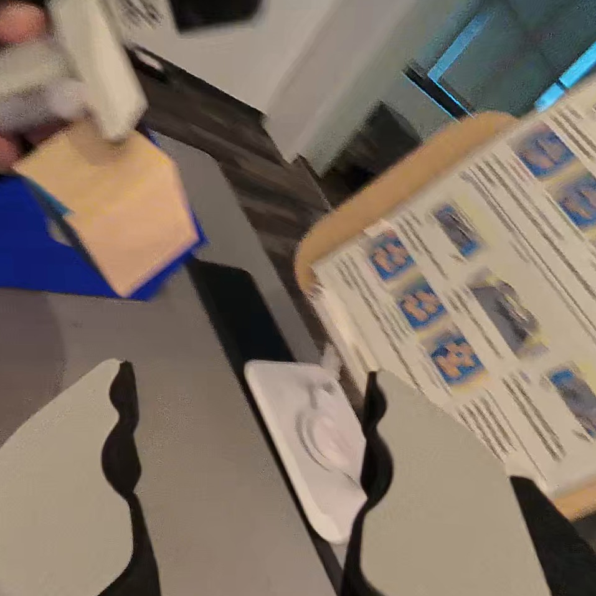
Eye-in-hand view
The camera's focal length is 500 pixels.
Judging by eye, the spot at pixel (169, 415) is 45.4 centimetres from the camera.
The camera is separated from the spot at pixel (121, 175) by 17.1 centimetres.
Comparing the spot at pixel (576, 588) and the spot at pixel (594, 261), the more distant object is the spot at pixel (594, 261).
